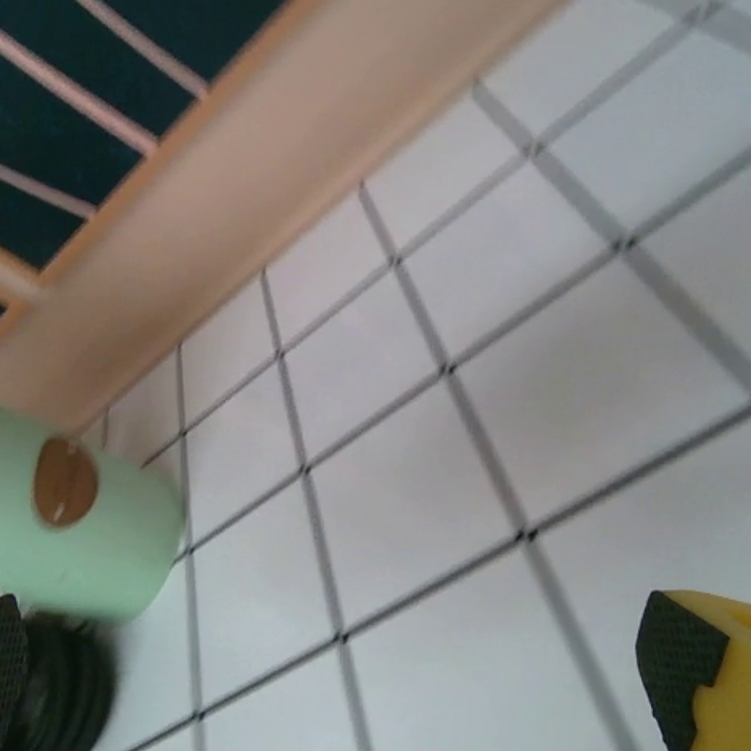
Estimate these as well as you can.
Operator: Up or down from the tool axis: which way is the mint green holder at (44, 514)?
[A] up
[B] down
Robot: B
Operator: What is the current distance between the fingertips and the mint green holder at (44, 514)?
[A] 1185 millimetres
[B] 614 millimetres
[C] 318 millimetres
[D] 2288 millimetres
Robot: C
